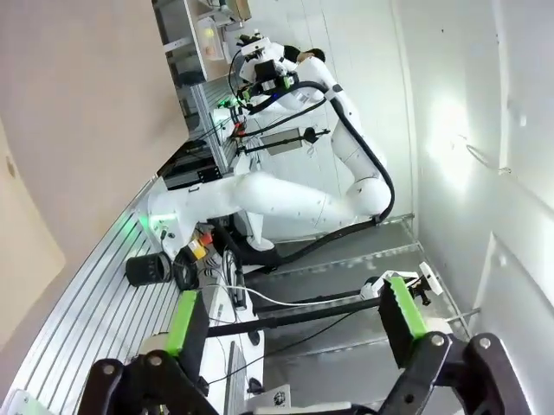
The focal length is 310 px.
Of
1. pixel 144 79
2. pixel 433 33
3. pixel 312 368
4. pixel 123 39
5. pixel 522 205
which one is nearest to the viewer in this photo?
pixel 123 39

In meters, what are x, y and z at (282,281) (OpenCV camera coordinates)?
(0.069, 0.957, 4.289)

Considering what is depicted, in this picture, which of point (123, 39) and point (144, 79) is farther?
point (144, 79)

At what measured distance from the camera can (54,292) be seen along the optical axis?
0.345 metres

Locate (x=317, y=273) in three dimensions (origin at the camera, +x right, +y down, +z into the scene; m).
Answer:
(0.554, 0.855, 4.311)

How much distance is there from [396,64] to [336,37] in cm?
74.3

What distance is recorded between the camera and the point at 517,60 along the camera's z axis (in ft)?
5.246

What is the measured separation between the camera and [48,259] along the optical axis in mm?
265

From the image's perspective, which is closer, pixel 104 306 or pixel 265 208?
pixel 104 306

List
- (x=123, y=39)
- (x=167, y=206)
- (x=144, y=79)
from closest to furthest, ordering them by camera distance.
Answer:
(x=123, y=39)
(x=144, y=79)
(x=167, y=206)

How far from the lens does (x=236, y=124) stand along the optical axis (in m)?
2.036

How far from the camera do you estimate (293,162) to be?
3288 millimetres

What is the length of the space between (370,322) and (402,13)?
362.8cm

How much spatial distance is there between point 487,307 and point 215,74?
3416 millimetres

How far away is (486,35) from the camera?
5.896ft

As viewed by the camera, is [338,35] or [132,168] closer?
[132,168]

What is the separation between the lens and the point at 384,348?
3240mm

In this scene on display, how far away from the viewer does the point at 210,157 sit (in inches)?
84.52

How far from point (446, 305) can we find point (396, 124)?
2390 millimetres

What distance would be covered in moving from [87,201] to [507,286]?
10.623 ft

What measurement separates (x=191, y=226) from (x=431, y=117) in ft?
10.231

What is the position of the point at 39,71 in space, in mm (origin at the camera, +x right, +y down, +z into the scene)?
(-370, -220, 348)

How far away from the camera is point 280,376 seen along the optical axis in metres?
3.262
